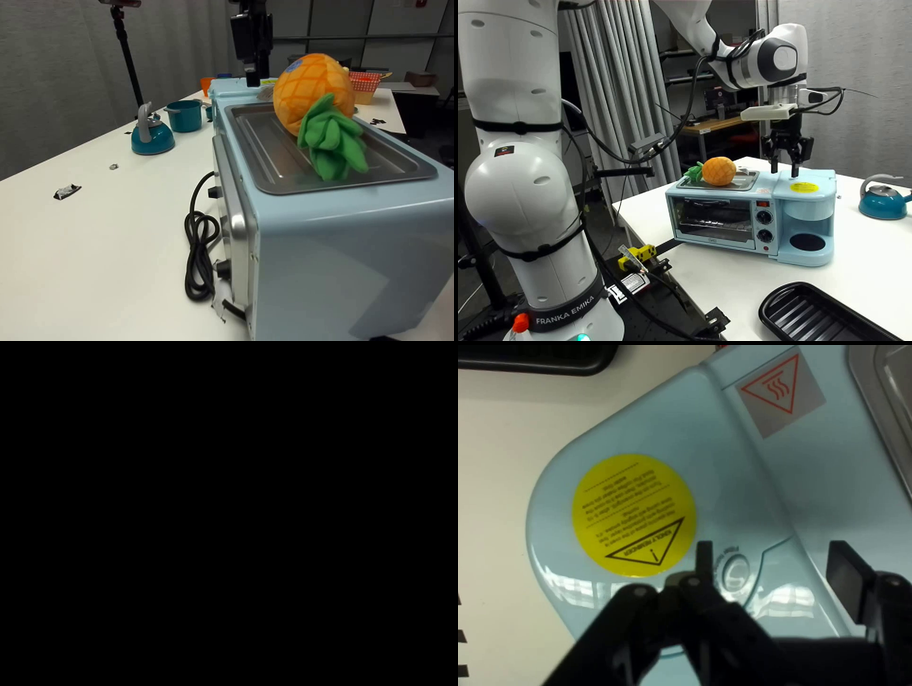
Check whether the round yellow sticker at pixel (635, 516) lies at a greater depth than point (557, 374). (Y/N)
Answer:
N
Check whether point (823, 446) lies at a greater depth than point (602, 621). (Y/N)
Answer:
Y
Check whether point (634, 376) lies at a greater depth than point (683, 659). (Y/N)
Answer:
Y
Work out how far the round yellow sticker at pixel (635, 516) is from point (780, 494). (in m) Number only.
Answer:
0.075
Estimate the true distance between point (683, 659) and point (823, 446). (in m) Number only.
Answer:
0.135
